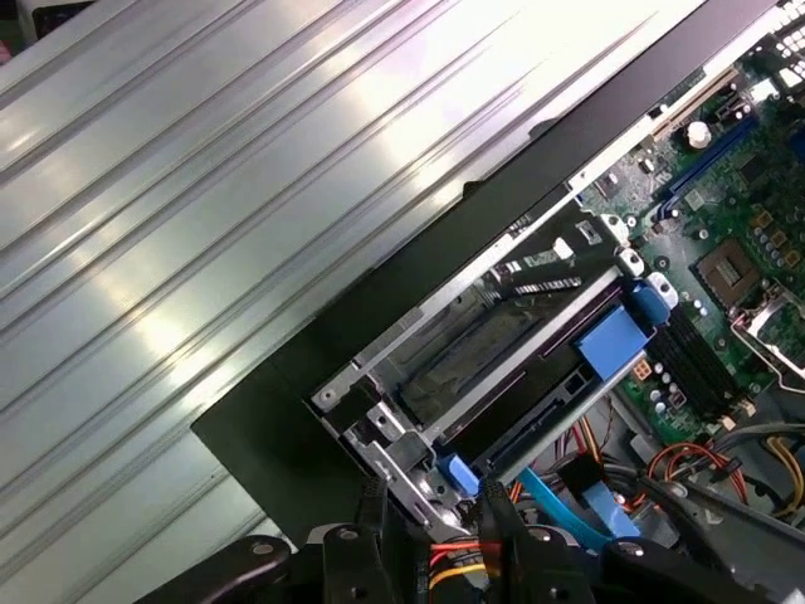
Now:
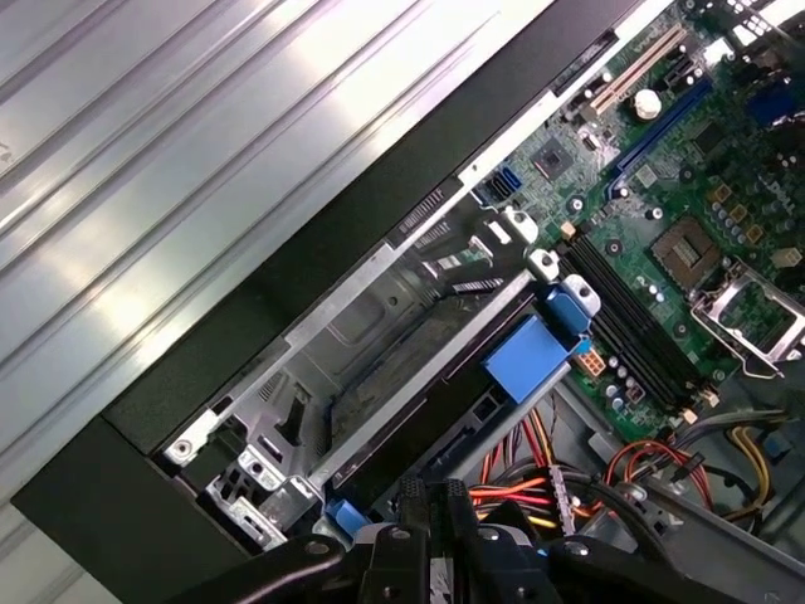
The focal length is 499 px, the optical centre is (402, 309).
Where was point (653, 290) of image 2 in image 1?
[697, 304]
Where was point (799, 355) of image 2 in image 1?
out of view
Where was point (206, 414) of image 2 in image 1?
[350, 368]
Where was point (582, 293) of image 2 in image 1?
[663, 289]
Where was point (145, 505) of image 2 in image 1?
[298, 440]
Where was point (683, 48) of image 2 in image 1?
[734, 86]
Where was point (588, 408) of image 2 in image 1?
[630, 411]
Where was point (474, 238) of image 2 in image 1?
[559, 240]
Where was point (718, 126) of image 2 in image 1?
[762, 158]
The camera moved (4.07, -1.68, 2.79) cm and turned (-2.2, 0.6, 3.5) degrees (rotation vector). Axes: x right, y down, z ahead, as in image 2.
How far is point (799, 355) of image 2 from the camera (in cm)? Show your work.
In image 1: out of view, so can't triangulate
Depth by eye ~ 32.0 cm
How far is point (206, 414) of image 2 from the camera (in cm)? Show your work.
In image 1: (350, 368)
Lens distortion: small
With the camera's turn undone = (350, 368) rotated by (2.2, -0.6, -3.5) degrees = (348, 352)
Shift in x = 348 - 206 = 142 px
Pixels from centre = 348 - 402 = -54 px
Depth = (focal length * move right - pixels from centre * move ahead) / shift = (499 * 4.07 - (-54) * 2.79) / 142 = (2030.93 - (-150.66)) / 142 = 2181.59 / 142 = 15.4 cm
